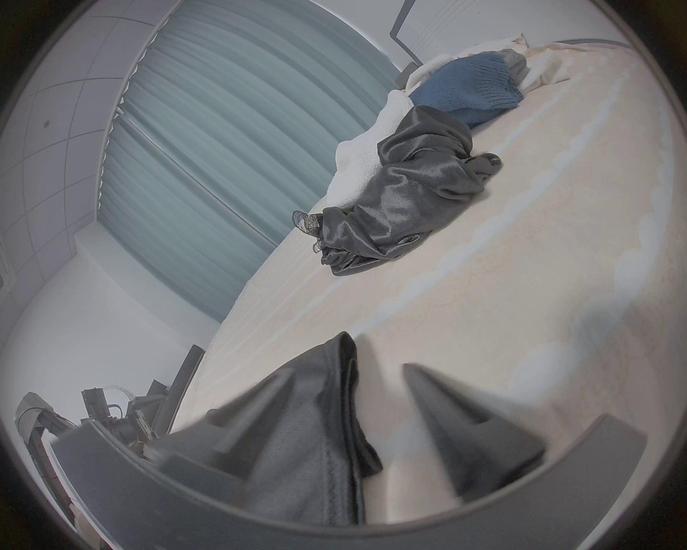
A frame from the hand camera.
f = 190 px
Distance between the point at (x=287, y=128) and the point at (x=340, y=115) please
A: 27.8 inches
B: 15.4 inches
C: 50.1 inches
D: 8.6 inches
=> B
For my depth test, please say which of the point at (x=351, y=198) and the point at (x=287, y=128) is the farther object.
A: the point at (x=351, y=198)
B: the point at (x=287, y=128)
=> B
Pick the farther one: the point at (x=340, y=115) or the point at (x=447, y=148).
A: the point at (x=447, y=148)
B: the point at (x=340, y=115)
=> B
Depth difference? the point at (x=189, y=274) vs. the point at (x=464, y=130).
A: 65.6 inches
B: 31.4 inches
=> A
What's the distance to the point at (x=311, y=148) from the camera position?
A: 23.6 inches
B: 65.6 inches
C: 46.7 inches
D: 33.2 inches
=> C
